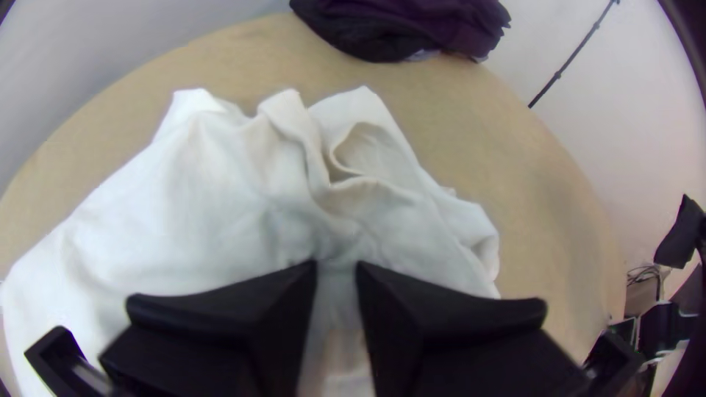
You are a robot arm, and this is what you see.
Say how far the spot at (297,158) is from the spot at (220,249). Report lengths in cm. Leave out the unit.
5.2
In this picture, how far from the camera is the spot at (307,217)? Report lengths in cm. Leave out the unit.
10.4
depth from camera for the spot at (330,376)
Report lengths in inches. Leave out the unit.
3.7
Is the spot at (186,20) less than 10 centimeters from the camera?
nope
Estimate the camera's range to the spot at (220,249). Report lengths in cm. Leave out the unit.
10.1
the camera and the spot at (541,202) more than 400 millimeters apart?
nope
